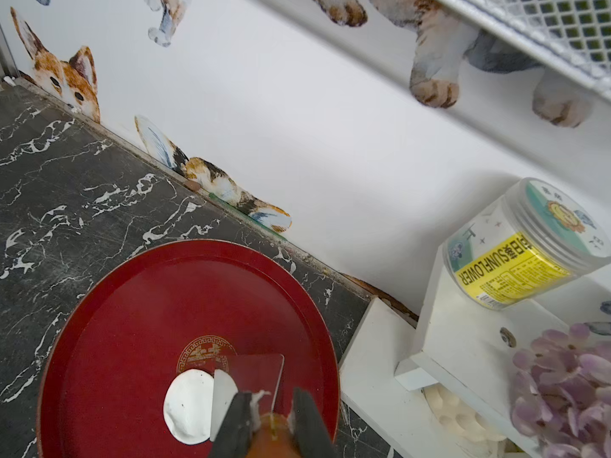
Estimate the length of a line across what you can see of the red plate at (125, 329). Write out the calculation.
True span ≈ 30.8 cm
Opposite edges: (46, 367), (336, 367)
Apparent span = 336 − 46 = 290 px
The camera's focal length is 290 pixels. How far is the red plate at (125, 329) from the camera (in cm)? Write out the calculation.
Depth = focal length × true span ÷ apparent span = 290 × 30.8 ÷ 290 = 30.8 cm
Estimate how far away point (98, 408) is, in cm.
28.3
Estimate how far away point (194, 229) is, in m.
0.431
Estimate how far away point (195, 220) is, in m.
0.439
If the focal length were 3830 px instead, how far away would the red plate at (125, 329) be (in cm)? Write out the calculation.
Depth = focal length × true span ÷ apparent span = 3830 × 30.8 ÷ 290 = 406.8 cm
